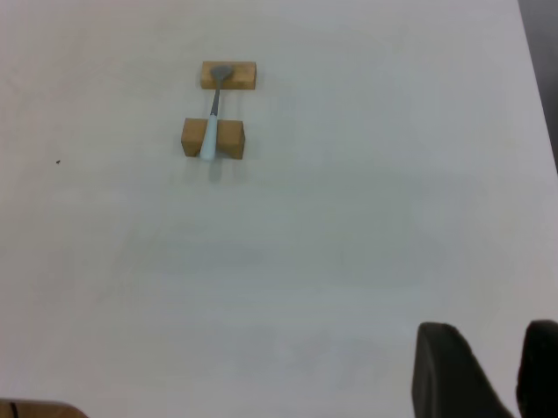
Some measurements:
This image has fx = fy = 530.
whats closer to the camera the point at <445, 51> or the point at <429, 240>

point at <429, 240>

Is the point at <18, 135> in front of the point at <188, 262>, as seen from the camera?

no

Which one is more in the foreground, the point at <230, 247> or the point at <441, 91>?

point at <230, 247>

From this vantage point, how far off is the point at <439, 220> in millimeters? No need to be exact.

530

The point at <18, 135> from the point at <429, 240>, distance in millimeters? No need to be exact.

455

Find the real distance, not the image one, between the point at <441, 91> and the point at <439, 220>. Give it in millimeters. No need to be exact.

169

